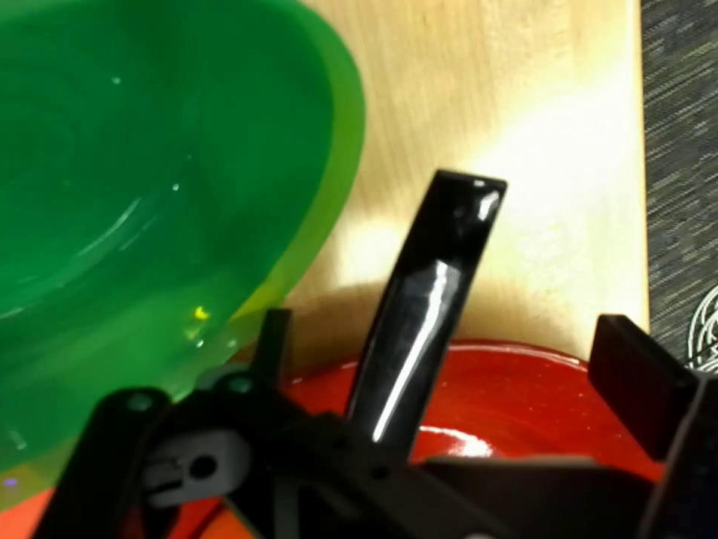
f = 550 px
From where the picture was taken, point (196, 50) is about 140 mm away.
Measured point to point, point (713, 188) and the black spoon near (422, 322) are 1667 mm apart.
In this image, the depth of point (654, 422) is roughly 131 mm.
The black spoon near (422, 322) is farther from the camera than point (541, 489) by 30 mm.
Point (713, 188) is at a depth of 1484 mm.
